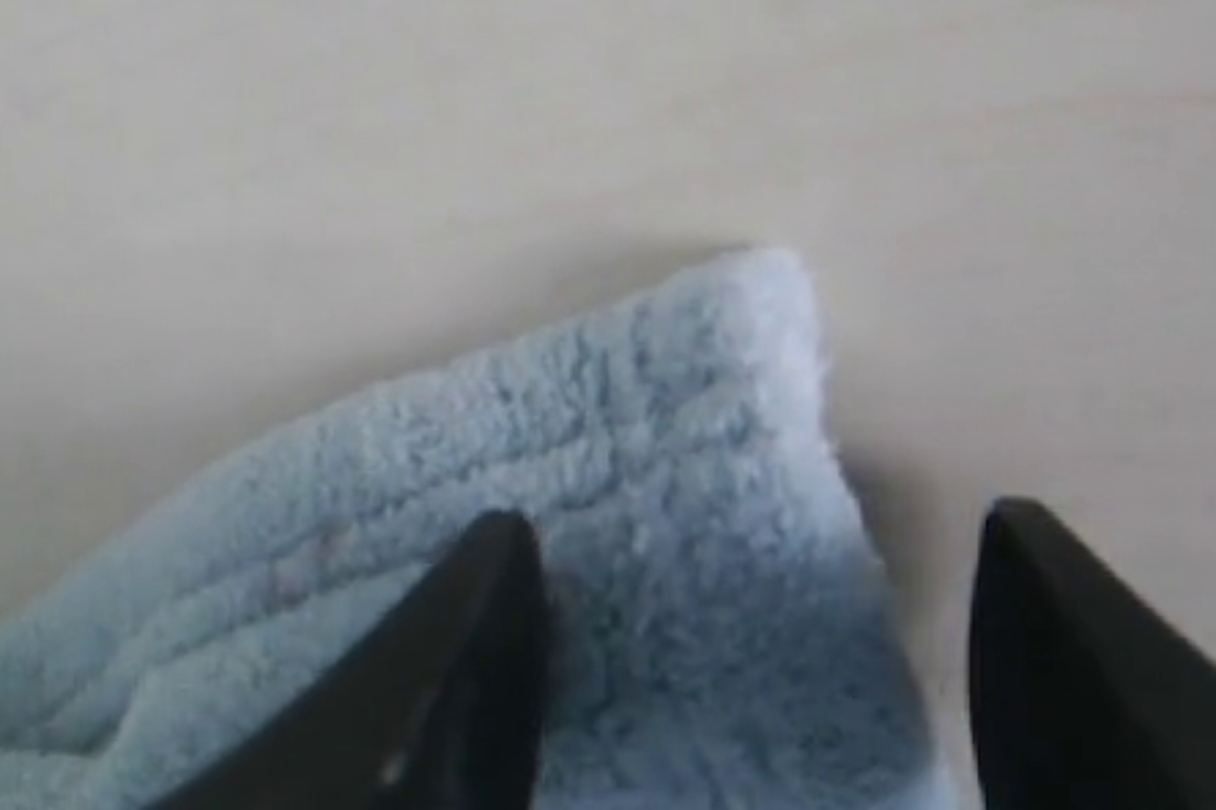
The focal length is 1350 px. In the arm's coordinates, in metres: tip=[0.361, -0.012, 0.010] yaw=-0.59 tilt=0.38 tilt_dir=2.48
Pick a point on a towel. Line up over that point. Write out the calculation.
Towel: at (686, 469)
Going straight down, the gripper lands at: (763, 594)
Error right in the image ≈ -0.009 m
Error up in the image ≈ 0.010 m
Image right, in the arm's axes = (cos(yaw), sin(yaw)) = (cos(-0.59), sin(-0.59)) = (0.831, -0.556)
Image up, in the arm's axes = (-sin(yaw), cos(yaw)) = (0.556, 0.831)
Move = error right × image right + error up × image up = -0.009 × (0.831, -0.556) + 0.010 × (0.556, 0.831) = (-0.002, 0.013) m
New position = tip + move = (0.361, -0.012) + (-0.002, 0.013) = (0.359, 0.001) m
Length of the move = √((-0.002)² + 0.013²) = 0.013 m
Lined up before the move (within 0.02 m)? 0.013 < 0.02, so yes
